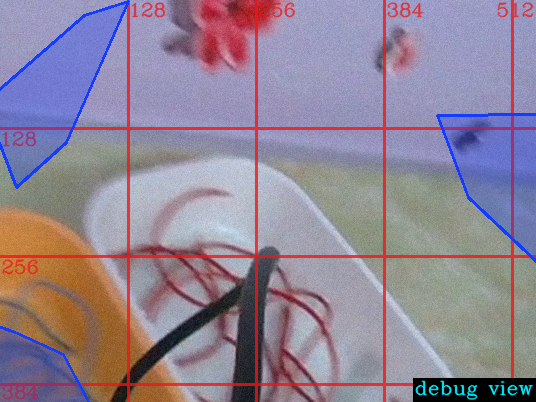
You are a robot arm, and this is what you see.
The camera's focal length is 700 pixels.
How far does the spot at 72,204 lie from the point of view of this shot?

19.6 inches

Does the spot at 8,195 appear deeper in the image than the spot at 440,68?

No

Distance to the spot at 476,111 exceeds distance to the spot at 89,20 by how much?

6.7 inches

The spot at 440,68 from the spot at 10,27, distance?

14.4 inches

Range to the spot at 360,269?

18.1 inches

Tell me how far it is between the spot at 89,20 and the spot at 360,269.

10.6 inches

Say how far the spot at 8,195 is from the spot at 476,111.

17.4 inches

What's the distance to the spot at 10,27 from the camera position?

20.2 inches

